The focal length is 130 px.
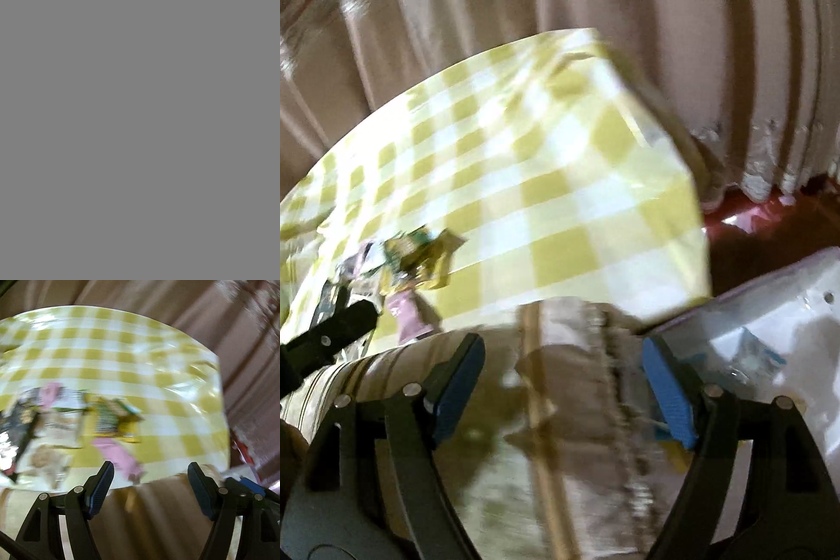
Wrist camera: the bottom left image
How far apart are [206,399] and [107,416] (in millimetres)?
265

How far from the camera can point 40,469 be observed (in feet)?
0.450

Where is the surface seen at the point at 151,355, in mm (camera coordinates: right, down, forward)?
(34, -220, 418)

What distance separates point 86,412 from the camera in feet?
0.735

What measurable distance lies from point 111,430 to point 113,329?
1.343ft

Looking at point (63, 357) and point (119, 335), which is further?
point (119, 335)

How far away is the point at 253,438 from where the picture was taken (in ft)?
3.680

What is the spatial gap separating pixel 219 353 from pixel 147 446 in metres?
0.696

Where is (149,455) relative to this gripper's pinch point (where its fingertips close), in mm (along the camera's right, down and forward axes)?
(5, 19, 94)

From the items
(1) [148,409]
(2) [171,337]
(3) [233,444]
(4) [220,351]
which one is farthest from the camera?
(3) [233,444]

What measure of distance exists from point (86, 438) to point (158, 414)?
16.7 cm

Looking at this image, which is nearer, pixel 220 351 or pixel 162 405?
pixel 162 405

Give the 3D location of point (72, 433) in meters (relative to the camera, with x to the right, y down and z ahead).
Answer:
(-0.107, 0.019, 0.188)

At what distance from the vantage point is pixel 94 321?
38.3 cm

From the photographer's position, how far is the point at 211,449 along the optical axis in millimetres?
280

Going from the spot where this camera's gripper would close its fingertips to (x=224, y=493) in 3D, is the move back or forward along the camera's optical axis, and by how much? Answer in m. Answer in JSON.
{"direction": "back", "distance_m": 0.075}

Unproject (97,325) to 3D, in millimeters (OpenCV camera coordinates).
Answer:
(-166, -358, 389)

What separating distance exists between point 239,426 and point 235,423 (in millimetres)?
89

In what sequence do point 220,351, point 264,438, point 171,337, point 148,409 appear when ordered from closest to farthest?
point 148,409 → point 171,337 → point 220,351 → point 264,438

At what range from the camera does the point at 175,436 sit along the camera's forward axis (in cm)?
27.1

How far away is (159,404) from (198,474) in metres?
0.257

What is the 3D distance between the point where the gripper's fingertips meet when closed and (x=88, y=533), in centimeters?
9.7

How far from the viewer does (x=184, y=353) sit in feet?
1.198

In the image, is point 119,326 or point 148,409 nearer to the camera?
point 148,409

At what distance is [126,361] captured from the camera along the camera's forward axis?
0.398m

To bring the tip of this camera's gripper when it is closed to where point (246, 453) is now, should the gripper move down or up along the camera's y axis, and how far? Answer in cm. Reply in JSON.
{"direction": "down", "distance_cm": 35.3}

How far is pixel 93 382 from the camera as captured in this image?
0.297m
